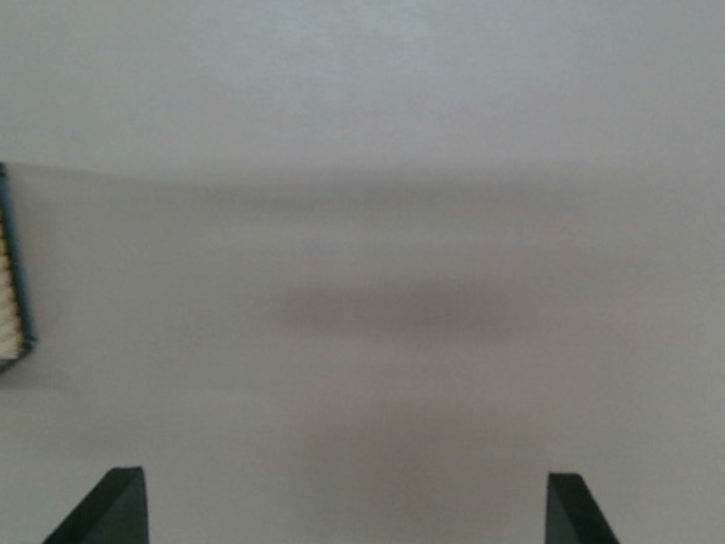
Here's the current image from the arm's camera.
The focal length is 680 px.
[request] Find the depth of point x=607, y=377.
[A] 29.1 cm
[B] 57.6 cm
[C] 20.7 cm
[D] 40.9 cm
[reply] [B] 57.6 cm
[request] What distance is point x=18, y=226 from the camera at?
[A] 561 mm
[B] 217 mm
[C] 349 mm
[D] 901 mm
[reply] [A] 561 mm
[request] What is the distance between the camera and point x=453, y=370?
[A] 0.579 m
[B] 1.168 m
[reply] [A] 0.579 m
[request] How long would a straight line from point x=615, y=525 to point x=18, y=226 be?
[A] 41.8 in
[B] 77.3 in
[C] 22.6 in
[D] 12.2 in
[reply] [C] 22.6 in
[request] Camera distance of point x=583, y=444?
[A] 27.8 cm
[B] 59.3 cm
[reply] [B] 59.3 cm
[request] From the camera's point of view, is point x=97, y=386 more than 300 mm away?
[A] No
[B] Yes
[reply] [B] Yes
